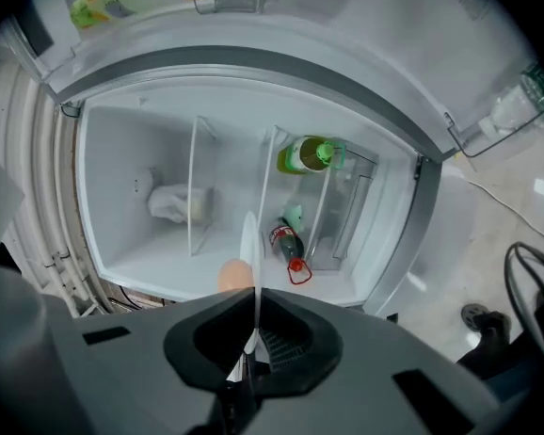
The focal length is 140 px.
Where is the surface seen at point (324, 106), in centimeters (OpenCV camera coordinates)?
(8.8, -18.3, 19.7)

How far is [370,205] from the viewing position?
38.7cm

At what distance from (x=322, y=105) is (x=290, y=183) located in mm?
443

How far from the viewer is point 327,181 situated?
0.39m

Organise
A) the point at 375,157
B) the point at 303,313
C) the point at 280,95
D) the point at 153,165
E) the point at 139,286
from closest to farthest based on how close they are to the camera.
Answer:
the point at 303,313
the point at 280,95
the point at 139,286
the point at 375,157
the point at 153,165

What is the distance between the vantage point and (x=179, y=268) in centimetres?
34.5

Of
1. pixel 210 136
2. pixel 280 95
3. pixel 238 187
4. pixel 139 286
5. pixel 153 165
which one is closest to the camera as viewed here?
pixel 280 95

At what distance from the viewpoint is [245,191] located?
2.125ft

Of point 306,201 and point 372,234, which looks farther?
point 306,201

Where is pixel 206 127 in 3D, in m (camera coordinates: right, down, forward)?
(-0.199, -0.283, 0.377)

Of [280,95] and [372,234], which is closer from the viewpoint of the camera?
[280,95]

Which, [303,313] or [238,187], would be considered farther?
[238,187]

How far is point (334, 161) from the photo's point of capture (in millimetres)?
328

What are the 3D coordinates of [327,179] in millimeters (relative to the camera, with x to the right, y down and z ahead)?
(155, -107, 383)

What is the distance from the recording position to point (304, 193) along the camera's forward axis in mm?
637

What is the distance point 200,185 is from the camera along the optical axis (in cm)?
60.2

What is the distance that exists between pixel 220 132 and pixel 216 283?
1.596 feet

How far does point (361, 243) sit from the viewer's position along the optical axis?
40.1cm

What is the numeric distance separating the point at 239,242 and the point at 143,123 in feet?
1.78

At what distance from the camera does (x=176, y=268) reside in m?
0.34

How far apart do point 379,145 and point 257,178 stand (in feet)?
1.58

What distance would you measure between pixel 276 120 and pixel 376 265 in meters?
0.46

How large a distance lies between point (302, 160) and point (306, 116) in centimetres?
11.6
